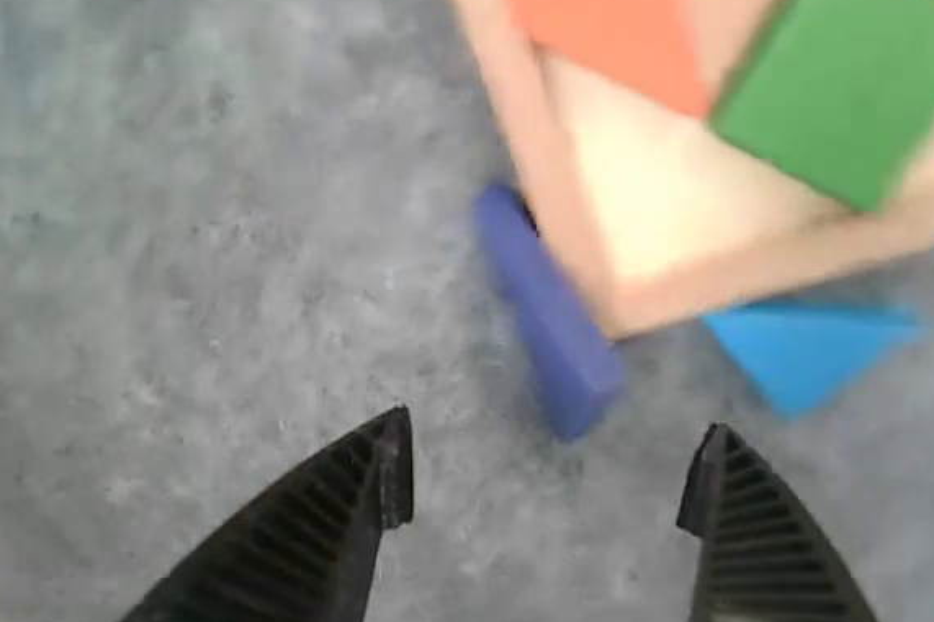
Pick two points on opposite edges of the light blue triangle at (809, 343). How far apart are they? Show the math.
Physical span ≈ 2.4 cm
Opposite edges: (807, 410), (811, 304)
Span in pixels = sqrt((811 - 807)^2 + (410 - 304)^2) = 106 px
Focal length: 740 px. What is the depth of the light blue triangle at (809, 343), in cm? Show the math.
Distance from the camera = focal length * physical span / span in pixels = 740 * 2.4 / 106 = 16.8 cm
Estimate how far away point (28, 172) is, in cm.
15.4
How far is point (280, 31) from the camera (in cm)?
14.0
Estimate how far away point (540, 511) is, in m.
0.195
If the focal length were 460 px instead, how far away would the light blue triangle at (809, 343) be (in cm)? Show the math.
Distance from the camera = focal length * physical span / span in pixels = 460 * 2.4 / 106 = 10.4 cm
